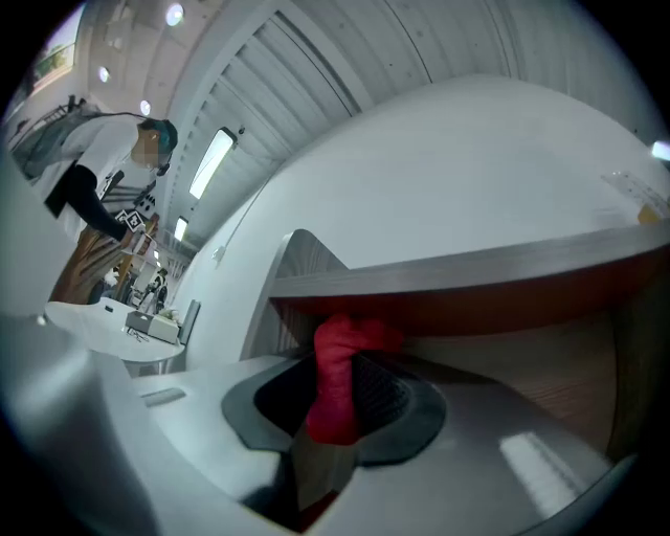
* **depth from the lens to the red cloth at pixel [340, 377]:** 9.0 centimeters
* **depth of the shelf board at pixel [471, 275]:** 3.8 centimeters
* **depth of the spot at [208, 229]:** 271.5 centimeters
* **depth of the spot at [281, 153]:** 150.1 centimeters
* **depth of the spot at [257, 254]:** 51.6 centimeters
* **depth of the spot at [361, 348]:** 9.4 centimeters
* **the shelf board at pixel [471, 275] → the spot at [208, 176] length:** 221.8 centimeters
